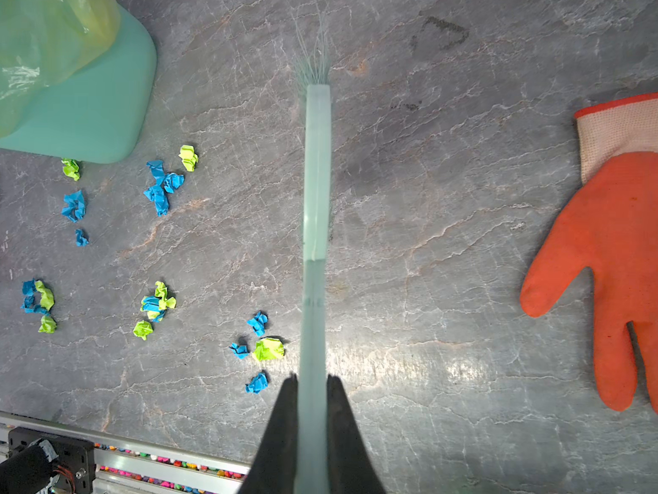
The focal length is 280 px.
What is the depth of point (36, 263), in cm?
47.2
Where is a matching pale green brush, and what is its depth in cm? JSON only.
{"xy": [314, 67], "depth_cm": 30.3}
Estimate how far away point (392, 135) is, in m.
0.278
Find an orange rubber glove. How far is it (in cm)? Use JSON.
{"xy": [632, 226], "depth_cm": 20.3}
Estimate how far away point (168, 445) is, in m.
0.379
